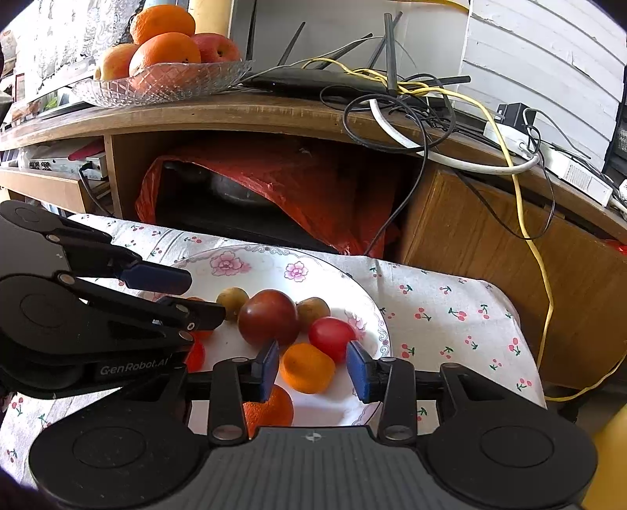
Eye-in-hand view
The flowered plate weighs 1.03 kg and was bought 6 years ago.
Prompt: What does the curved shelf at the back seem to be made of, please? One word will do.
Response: Wood

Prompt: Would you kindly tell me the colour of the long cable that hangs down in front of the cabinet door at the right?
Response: The long cable hanging there is yellow.

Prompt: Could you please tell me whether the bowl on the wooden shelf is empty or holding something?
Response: Holding fruit

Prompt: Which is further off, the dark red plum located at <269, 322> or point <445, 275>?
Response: point <445, 275>

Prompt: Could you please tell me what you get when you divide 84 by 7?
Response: Twelve

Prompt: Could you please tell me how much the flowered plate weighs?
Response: The flowered plate weighs 1.03 kg.

